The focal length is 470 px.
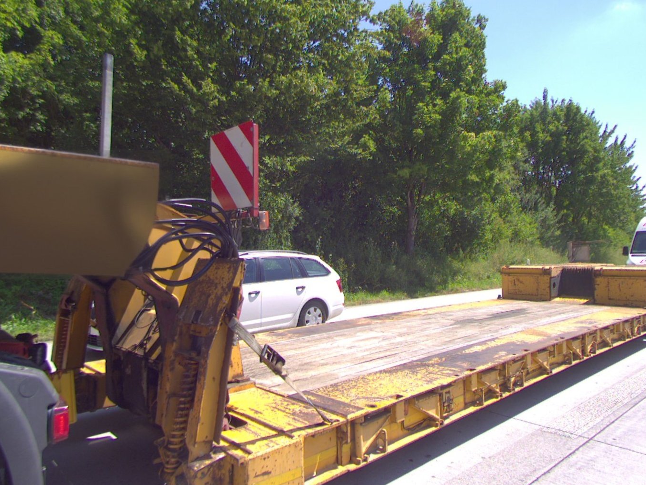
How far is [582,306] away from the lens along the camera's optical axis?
8.13 m

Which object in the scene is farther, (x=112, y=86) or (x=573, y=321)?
(x=573, y=321)

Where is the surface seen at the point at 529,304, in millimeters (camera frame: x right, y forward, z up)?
(3448, 8099, -1004)

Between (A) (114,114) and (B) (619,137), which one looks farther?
(B) (619,137)

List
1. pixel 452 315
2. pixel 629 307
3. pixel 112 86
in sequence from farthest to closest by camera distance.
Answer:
1. pixel 629 307
2. pixel 452 315
3. pixel 112 86

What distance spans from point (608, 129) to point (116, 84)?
46214 millimetres

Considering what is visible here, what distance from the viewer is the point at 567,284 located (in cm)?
962

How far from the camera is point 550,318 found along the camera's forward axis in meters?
6.57

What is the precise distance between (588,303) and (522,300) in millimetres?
1051

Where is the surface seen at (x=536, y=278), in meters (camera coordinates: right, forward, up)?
(4.21, 9.54, -0.69)

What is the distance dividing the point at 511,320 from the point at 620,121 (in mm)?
42071

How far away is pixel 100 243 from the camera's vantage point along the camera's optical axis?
191cm

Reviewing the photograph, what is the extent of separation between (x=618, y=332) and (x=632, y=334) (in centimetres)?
30

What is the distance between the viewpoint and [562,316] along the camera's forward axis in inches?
262

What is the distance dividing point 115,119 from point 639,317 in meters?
7.40

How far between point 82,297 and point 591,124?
128 feet

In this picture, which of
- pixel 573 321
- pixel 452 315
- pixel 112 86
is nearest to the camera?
pixel 112 86

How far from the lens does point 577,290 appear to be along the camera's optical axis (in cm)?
950

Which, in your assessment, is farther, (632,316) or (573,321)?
(632,316)

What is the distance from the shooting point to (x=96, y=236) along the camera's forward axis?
1905 mm

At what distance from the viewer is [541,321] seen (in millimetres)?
6127

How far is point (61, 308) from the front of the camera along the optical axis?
157 inches

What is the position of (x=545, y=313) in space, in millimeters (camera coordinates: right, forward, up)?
(3148, 6867, -976)
